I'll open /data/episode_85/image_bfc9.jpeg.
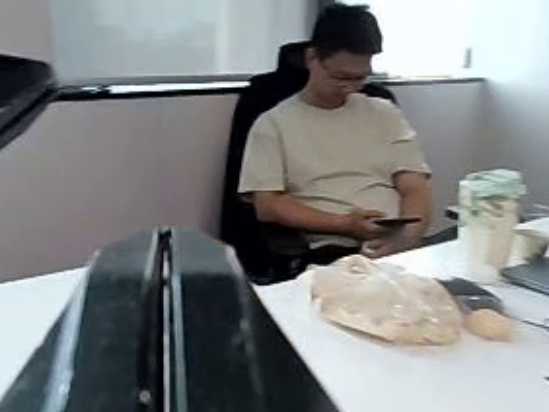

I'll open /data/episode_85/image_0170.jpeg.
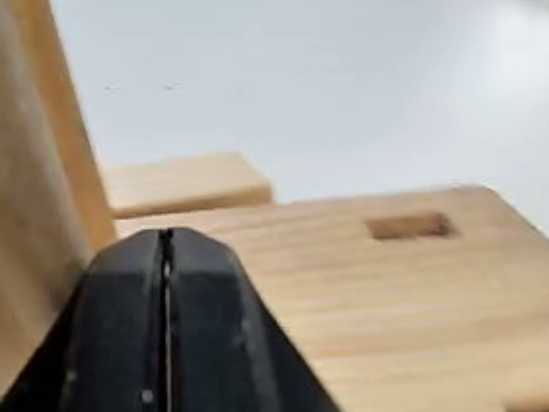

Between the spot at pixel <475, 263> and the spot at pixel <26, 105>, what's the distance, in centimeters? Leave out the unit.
17.9

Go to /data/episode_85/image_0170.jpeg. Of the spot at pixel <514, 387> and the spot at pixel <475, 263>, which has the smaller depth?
spot at pixel <514, 387>

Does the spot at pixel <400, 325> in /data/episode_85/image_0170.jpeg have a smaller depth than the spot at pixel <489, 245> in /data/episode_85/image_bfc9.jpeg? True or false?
True.

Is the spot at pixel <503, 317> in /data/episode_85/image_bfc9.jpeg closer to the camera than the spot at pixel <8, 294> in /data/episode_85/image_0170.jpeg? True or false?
False.

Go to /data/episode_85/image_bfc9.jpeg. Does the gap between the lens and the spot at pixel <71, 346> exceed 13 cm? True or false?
False.

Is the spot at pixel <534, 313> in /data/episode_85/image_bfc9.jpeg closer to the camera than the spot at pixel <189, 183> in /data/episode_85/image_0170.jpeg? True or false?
False.

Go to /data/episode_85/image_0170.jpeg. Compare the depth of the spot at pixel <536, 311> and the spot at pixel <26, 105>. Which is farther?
spot at pixel <536, 311>

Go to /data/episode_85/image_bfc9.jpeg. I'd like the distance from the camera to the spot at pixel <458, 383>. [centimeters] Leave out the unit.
62.5

